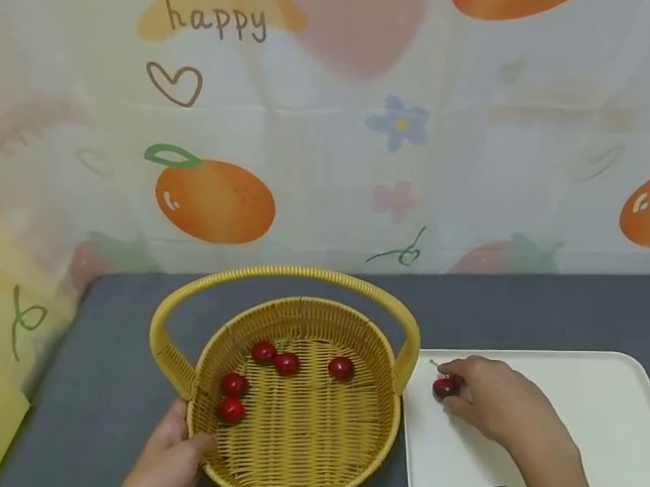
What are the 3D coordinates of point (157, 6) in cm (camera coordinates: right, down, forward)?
(-15.2, -23.7, 47.4)

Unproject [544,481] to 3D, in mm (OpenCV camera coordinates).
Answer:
(188, 226, 393)

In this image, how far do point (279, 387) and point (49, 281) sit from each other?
361 mm

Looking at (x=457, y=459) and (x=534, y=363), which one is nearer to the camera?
(x=457, y=459)

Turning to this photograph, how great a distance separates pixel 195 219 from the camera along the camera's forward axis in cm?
69.3

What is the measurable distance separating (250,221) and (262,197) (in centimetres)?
5.0

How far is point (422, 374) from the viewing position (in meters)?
0.60

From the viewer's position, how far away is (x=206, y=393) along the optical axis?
54.6 centimetres

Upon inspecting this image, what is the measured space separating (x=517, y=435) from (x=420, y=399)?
0.17 m

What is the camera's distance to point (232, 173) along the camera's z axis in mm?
627

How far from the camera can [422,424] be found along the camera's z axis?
55.2 cm

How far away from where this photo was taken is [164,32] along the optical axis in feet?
1.61

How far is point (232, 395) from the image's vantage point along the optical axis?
1.886 feet

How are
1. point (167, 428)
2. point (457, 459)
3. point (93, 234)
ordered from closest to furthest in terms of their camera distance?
point (167, 428)
point (457, 459)
point (93, 234)

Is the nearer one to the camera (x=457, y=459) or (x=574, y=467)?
(x=574, y=467)

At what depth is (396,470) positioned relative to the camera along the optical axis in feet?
1.67

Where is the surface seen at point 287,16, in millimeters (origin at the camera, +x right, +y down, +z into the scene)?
(-34, -230, 475)

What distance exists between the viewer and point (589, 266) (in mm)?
717

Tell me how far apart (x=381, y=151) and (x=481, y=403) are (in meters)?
0.33

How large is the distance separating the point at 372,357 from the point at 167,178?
365 millimetres

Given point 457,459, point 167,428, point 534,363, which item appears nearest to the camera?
point 167,428

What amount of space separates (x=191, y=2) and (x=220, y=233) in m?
0.33
